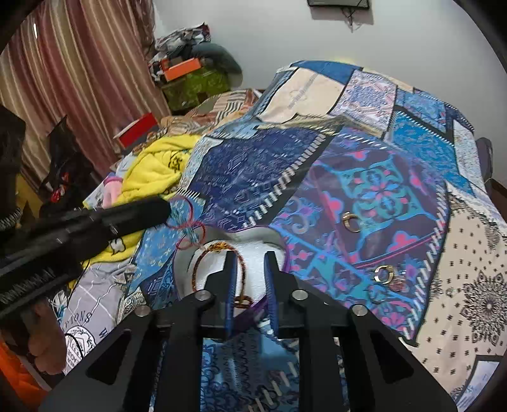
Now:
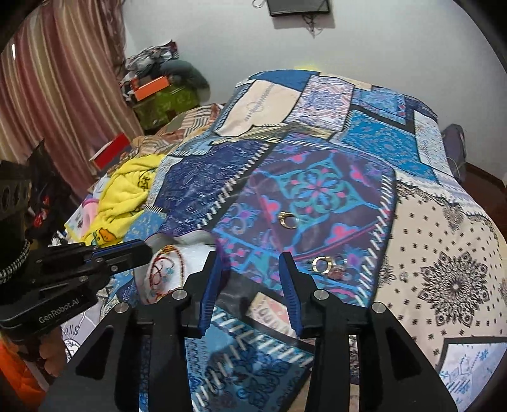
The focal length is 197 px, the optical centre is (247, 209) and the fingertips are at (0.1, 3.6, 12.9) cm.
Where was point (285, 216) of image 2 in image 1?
[349, 217]
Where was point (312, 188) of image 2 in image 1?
[375, 190]
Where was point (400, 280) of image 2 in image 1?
[446, 295]
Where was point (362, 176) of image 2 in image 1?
[420, 183]
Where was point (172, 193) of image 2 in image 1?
[214, 178]
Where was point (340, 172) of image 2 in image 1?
[401, 176]
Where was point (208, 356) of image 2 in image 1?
[261, 374]
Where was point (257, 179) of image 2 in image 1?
[317, 173]
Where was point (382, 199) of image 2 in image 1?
[438, 211]
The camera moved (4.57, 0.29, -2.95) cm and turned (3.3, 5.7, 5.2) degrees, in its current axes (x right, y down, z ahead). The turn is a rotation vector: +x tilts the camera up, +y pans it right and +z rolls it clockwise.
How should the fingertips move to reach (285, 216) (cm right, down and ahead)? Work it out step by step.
Same point in image 1: (349, 217)
Lens distortion: too large to triangulate
Estimated depth ≈ 22.8 cm
Right of the camera = (x − centre x) × depth ÷ focal length = (285 − 247) × 22.8 ÷ 197 = 4.4 cm
Down from the camera = (y − centre y) × depth ÷ focal length = (216 − 209) × 22.8 ÷ 197 = 0.8 cm
From the fingertips = (right, down, depth) − fingertips = (4.4, 0.8, 22.8) − (0.1, 3.6, 12.9) = (4.3, -2.8, 9.9) cm
Would the fingertips close on that exact spot? no
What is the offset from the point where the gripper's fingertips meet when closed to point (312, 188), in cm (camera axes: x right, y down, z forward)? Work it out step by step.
Same point in image 1: (375, 190)
Lens distortion: too large to triangulate
Estimated depth ≈ 23.7 cm
Right of the camera ≈ 8.2 cm
Down from the camera ≈ -2.7 cm
From the fingertips = (right, down, depth) − fingertips = (8.2, -2.7, 23.7) − (0.1, 3.6, 12.9) = (8.1, -6.3, 10.8) cm
Would the fingertips close on that exact spot? no
